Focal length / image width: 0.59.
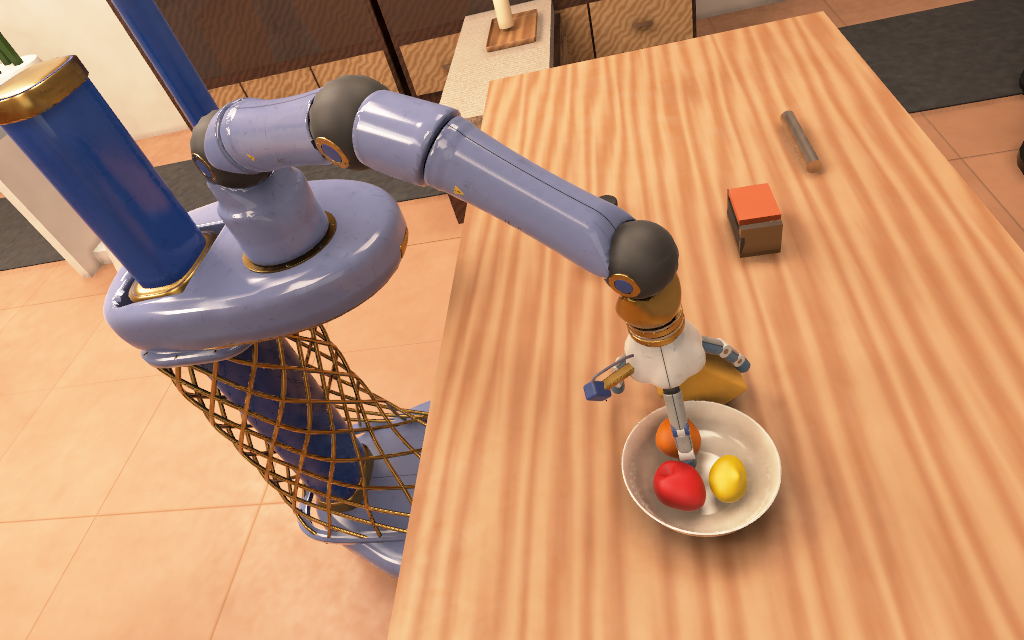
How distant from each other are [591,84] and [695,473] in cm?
111.4

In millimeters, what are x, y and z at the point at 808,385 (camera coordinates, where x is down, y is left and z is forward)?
(83, -376, 779)

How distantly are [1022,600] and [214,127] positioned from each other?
1.009 m

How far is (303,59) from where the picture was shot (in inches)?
129.78

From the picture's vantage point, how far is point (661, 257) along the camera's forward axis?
551 millimetres

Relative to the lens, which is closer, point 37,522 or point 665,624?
point 665,624

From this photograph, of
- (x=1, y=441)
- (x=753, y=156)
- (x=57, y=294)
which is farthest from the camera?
(x=57, y=294)

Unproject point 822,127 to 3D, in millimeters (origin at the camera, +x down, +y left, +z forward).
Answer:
(-363, -585, 1159)

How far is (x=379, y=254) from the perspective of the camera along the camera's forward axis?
0.966 m

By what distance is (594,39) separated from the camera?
3.127m

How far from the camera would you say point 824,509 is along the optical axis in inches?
26.26

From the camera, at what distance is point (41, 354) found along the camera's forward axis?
2.735 m

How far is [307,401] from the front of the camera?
1.177 metres

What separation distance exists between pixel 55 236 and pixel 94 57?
171.7cm

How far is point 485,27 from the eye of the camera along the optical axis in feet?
9.560

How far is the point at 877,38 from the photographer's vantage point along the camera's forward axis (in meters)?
2.946

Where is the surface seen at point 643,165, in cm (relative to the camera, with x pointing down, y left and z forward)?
(-30.4, -25.9, 120.9)

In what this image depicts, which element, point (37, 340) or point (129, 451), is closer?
point (129, 451)

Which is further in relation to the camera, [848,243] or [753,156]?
[753,156]

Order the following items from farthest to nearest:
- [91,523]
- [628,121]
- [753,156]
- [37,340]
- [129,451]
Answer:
[37,340], [129,451], [91,523], [628,121], [753,156]

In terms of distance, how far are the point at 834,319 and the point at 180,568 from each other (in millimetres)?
1836

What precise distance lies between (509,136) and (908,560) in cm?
111.8

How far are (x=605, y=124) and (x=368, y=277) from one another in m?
0.687
